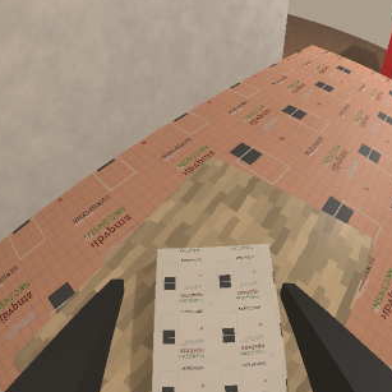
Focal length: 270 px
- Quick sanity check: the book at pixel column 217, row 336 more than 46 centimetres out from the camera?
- No
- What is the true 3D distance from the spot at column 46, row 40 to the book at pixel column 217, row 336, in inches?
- 22.4 inches
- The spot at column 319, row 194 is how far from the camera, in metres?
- 0.456 metres
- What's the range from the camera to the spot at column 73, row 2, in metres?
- 0.390 metres
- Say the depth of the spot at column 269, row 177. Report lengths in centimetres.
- 48.6 centimetres
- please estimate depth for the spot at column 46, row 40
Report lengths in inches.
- 15.7 inches
